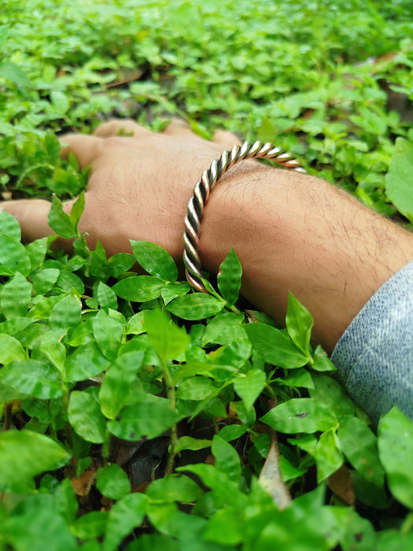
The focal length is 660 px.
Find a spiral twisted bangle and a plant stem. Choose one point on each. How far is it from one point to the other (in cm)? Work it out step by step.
Spiral twisted bangle: pixel (207, 189), depth: about 29.2 cm
Plant stem: pixel (174, 408), depth: about 21.6 cm
Difference across the image: about 8.2 cm
Depth difference = 29.2 - 21.6 = 7.6 cm
Distance = sqrt(difference across the image^2 + depth difference^2) = sqrt(8.2^2 + 7.6^2) = 11.2 cm
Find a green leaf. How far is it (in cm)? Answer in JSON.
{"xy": [300, 416], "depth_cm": 22.6}
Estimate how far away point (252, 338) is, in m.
0.239
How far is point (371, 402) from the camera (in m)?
0.232
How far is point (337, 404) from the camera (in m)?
0.236
